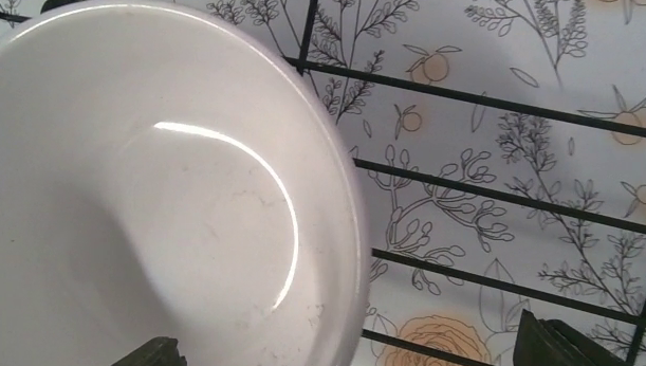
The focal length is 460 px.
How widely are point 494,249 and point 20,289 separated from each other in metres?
0.146

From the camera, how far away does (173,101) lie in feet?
0.416

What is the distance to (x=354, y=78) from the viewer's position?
166mm

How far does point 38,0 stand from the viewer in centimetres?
19.6

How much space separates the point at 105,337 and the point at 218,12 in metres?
0.122

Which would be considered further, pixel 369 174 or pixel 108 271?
pixel 369 174

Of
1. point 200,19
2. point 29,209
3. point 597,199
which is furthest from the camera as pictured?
point 597,199

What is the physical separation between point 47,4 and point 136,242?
12.1 centimetres

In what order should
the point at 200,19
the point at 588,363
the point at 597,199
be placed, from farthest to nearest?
1. the point at 597,199
2. the point at 200,19
3. the point at 588,363

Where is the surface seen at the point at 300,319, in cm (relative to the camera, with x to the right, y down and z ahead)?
(-0.6, 3.9, 12.8)

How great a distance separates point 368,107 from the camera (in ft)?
0.541

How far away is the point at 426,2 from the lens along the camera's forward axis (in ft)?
0.525

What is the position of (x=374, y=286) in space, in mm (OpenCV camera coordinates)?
(19, 38, 165)

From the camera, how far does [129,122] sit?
5.18 inches

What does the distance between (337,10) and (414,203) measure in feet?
0.248

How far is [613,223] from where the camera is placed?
147 mm

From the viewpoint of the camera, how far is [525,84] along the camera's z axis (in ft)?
0.501

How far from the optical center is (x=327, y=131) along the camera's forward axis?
88mm

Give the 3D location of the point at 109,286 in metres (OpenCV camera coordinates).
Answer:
(-0.066, 0.032, 0.141)

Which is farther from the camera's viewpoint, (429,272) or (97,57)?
(429,272)

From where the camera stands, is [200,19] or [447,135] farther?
[447,135]
